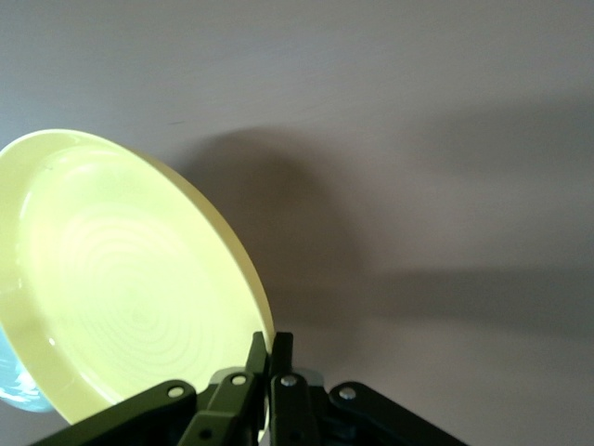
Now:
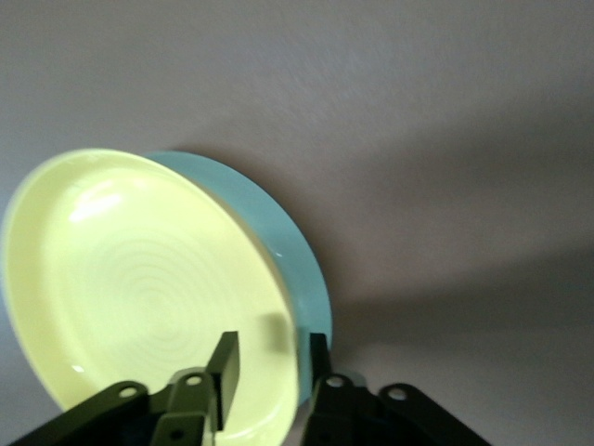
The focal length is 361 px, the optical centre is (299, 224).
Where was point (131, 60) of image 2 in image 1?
out of view
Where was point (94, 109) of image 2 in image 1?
out of view
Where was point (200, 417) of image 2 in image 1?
on the gripper
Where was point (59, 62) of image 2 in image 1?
out of view
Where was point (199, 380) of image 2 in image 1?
on the gripper
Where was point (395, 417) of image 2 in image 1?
on the gripper
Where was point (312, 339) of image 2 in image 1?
on the gripper
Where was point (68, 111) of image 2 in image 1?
out of view
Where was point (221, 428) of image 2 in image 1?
on the gripper
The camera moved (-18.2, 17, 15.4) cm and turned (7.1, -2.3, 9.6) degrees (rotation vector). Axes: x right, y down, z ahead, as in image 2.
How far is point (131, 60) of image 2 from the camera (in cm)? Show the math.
Match in image 1: out of view, so can't triangulate
Depth by eye ≈ 18.1 cm
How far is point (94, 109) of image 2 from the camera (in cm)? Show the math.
Match in image 1: out of view, so can't triangulate
Depth by eye ≈ 19.8 cm
